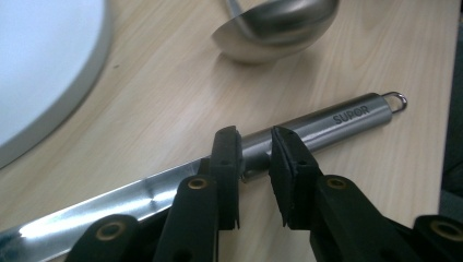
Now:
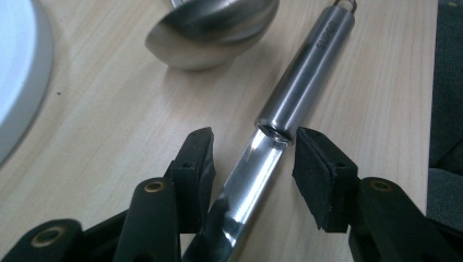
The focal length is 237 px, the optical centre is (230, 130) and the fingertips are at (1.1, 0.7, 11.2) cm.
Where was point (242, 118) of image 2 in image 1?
[282, 113]
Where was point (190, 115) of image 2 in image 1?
[236, 103]
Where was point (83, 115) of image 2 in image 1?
[138, 89]
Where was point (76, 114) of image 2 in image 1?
[131, 87]
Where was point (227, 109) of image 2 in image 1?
[269, 103]
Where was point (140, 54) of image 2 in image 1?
[192, 42]
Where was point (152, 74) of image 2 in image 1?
[202, 62]
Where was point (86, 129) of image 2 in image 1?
[140, 103]
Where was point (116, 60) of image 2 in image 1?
[170, 44]
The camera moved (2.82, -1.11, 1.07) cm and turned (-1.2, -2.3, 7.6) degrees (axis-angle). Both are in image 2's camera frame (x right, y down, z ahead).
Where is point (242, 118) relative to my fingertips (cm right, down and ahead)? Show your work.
Match in image 1: (282, 113)
Lens distortion: small
With the camera's turn undone = (282, 113) rotated by (1.2, 2.3, -7.6) degrees = (289, 100)
Disparity in x = 289 - 242 = 47 px
Pixels from centre = 289 - 230 = 59 px
Depth = (focal length * move right - pixels from centre * move ahead) / disparity = (237 * 2.82 - 59 * 1.07) / 47 = (668.34 - 63.13) / 47 = 605.21 / 47 = 12.9 cm
Right of the camera = (x - centre x) * depth / focal length = (242 - 230) * 12.9 / 237 = 0.7 cm
Down from the camera = (y - centre y) * depth / focal length = (118 - 130) * 12.9 / 237 = -0.7 cm
Offset = (right, down, depth) - fingertips = (0.7, -0.7, 12.9) - (1.1, 0.7, 11.2) = (-0.4, -1.4, 1.7) cm
Between the fingers? no
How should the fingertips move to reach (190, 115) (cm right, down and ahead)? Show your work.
Match in image 1: (236, 103)
Lens distortion: small
With the camera's turn undone = (236, 103) rotated by (1.2, 2.3, -7.6) degrees = (242, 97)
Disparity in x = 242 - 190 = 52 px
Pixels from centre = 242 - 230 = 12 px
Depth = (focal length * move right - pixels from centre * move ahead) / disparity = (237 * 2.82 - 12 * 1.07) / 52 = (668.34 - 12.84) / 52 = 655.5 / 52 = 12.6 cm
Right of the camera = (x - centre x) * depth / focal length = (190 - 230) * 12.6 / 237 = -2.1 cm
Down from the camera = (y - centre y) * depth / focal length = (115 - 130) * 12.6 / 237 = -0.8 cm
Offset = (right, down, depth) - fingertips = (-2.1, -0.8, 12.6) - (1.1, 0.7, 11.2) = (-3.2, -1.5, 1.4) cm
Between the fingers? no
